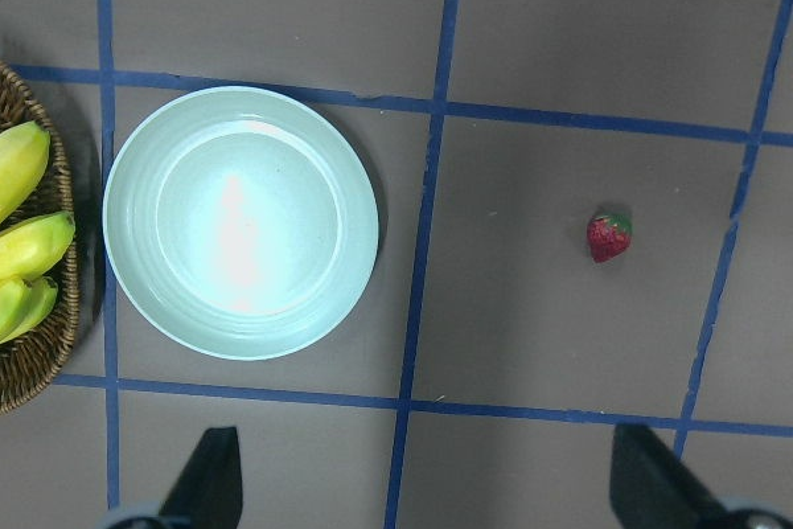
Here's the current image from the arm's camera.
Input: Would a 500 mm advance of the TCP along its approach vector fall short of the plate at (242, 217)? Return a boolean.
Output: False
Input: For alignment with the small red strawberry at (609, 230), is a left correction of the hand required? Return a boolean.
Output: False
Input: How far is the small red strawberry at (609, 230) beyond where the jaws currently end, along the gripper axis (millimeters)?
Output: About 305 mm
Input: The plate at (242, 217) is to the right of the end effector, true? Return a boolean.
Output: False
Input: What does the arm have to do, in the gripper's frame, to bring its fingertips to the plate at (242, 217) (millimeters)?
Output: Left 121 mm; up 27 mm; forward 310 mm
